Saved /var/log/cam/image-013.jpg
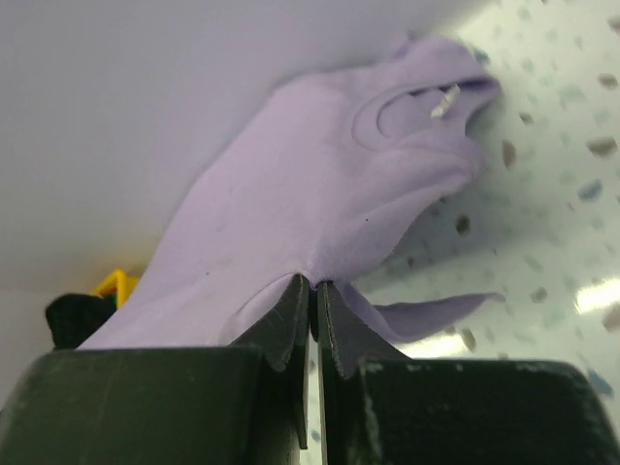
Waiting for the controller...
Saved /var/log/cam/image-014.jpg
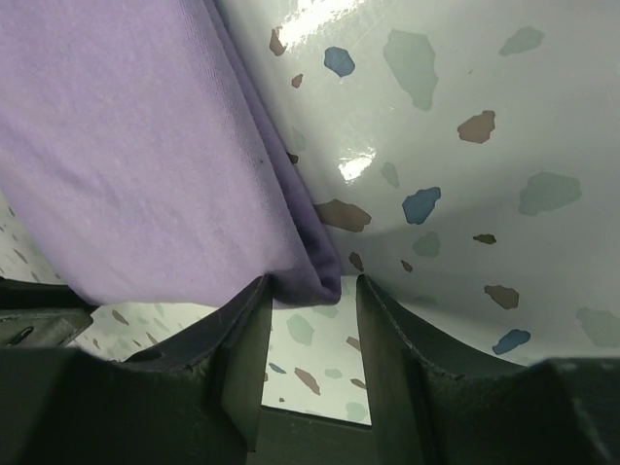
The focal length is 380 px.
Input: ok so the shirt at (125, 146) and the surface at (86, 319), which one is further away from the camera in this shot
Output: The surface at (86, 319).
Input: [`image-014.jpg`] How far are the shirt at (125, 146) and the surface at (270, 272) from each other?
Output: About 8.1 cm.
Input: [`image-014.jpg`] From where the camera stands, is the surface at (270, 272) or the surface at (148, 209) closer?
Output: The surface at (270, 272).
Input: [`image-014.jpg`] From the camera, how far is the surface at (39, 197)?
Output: About 22.1 cm.
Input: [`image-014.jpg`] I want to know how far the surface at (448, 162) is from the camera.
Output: About 10.8 cm.
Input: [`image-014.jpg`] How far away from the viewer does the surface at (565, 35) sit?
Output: About 8.0 cm.
